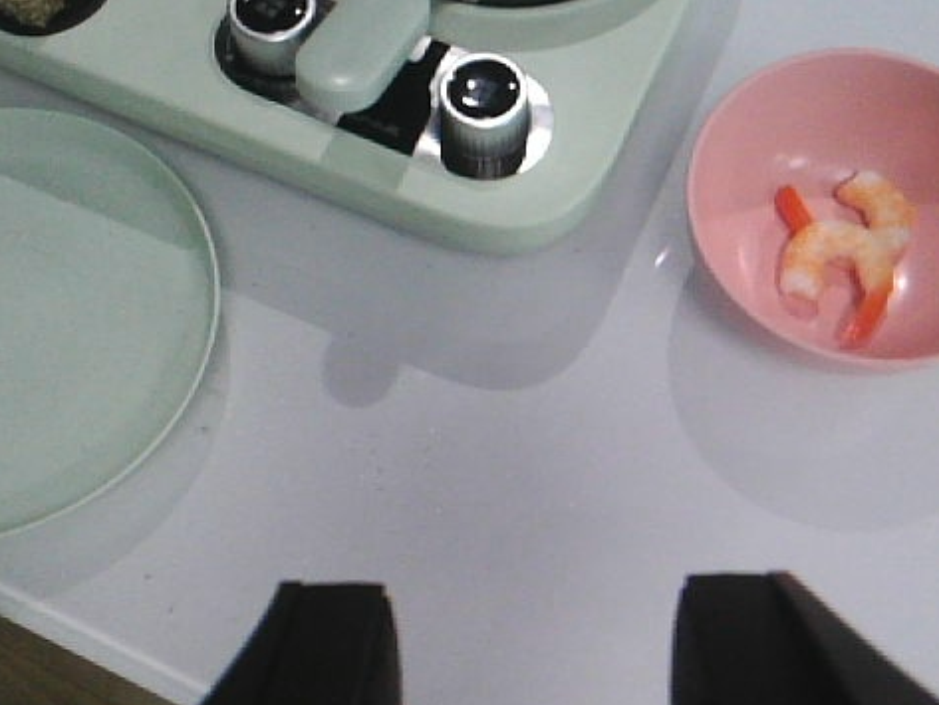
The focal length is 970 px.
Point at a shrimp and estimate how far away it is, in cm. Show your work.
Position in the image: (872, 247)
Edge pixels: (792, 235), (893, 270)
Span in the image = sqrt((893 - 792)**2 + (270 - 235)**2) = 107 px
True span ~ 4.2 cm
Distance from the camera = focal length * true span / span in the image = 970 * 4.2 / 107 = 38.1 cm
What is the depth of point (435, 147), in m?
0.361
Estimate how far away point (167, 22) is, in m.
0.378
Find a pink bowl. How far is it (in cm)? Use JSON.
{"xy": [828, 114], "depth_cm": 39.9}
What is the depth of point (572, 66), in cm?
37.6
